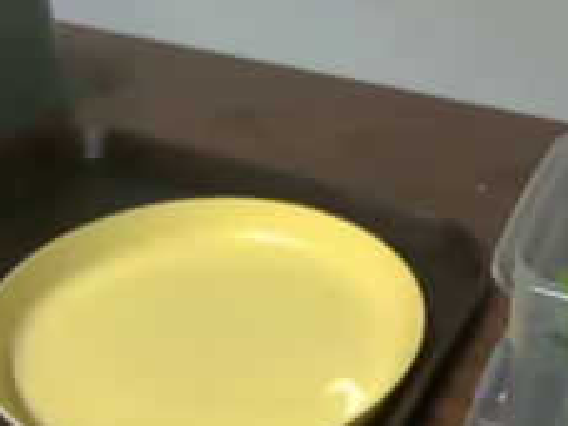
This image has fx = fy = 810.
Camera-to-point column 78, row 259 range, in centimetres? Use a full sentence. As far as I can tell, point column 78, row 259 is 41.5 centimeters from the camera.
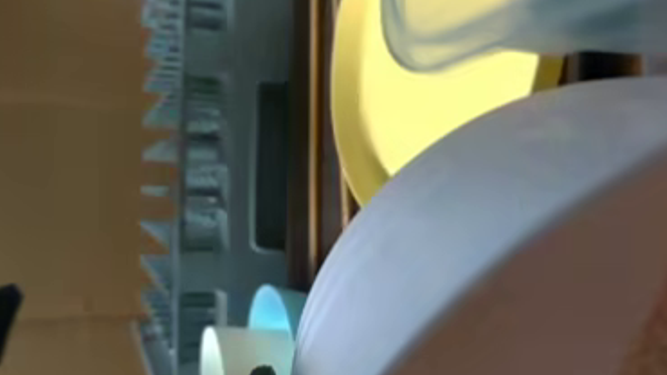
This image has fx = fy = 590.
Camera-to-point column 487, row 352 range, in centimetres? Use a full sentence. As far as I can tell, point column 487, row 352 is 12.1 centimeters from the camera.
